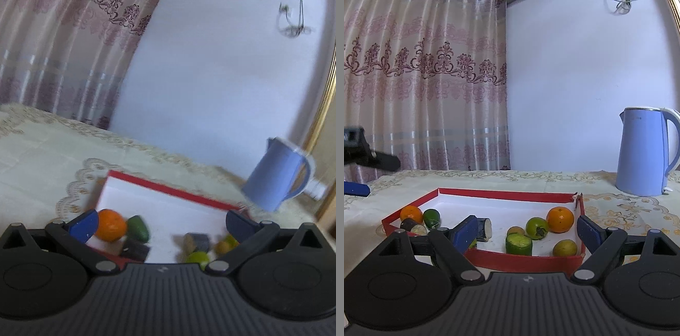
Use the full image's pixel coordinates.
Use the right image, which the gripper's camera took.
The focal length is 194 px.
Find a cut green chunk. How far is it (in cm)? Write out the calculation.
Location: (519, 243)
Edge pixels: (505, 243), (532, 244)
Size in the image = √((532 - 505)² + (244 - 243)²) = 27 px
True size ≈ 3.3 cm
Depth = focal length · true size / size in the image = 194 · 3.3 / 27 = 23.7 cm
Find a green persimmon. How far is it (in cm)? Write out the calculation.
Location: (536, 227)
Edge pixels: (536, 217), (536, 240)
Size in the image = 240 - 217 = 23 px
True size ≈ 3.4 cm
Depth = focal length · true size / size in the image = 194 · 3.4 / 23 = 28.7 cm
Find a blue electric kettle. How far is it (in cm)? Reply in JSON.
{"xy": [648, 152], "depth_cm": 41.9}
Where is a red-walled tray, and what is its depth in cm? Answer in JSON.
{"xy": [519, 260], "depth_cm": 19.9}
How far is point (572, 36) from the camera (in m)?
0.995
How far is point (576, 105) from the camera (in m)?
1.109
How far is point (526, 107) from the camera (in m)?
1.306
